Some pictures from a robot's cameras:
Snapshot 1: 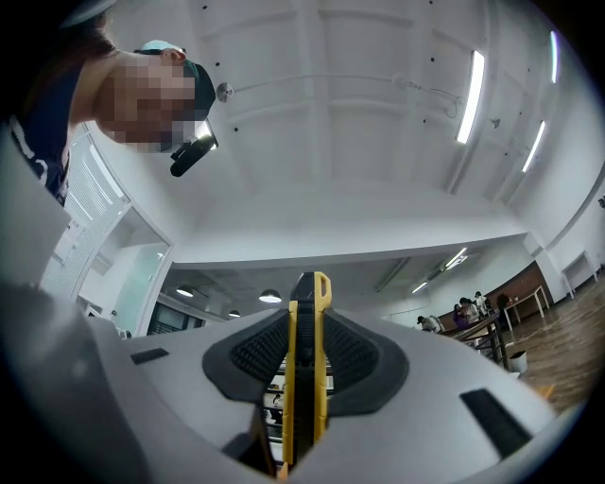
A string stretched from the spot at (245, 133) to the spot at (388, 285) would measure 705cm.
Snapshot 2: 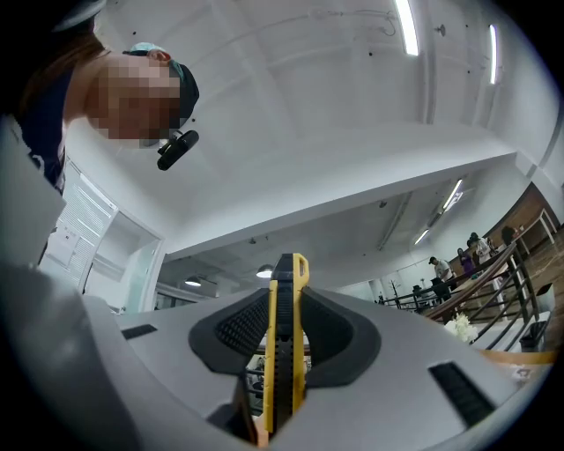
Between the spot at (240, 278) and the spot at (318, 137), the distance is 660cm.
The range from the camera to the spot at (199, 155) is 207cm.
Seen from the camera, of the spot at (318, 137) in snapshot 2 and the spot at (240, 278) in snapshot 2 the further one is the spot at (240, 278) in snapshot 2.
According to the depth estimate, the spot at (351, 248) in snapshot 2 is 519cm from the camera.
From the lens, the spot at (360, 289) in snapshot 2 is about 582cm away.
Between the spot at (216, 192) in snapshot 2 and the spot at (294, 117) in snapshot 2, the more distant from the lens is the spot at (216, 192) in snapshot 2.
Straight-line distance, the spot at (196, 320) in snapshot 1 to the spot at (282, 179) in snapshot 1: 717cm.
